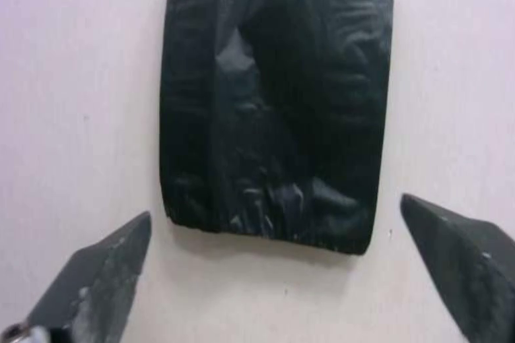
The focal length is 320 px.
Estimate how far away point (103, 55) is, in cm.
52.4
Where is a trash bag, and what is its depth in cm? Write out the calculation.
Location: (278, 31)
Endpoints: (161, 84), (385, 101)
Size in the image = sqrt((385 - 161)^2 + (101 - 84)^2) = 225 px
Real size: about 30.1 cm
Depth = focal length * real size / size in the image = 320 * 30.1 / 225 = 42.8 cm
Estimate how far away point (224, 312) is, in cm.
52.9
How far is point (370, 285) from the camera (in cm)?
46.1
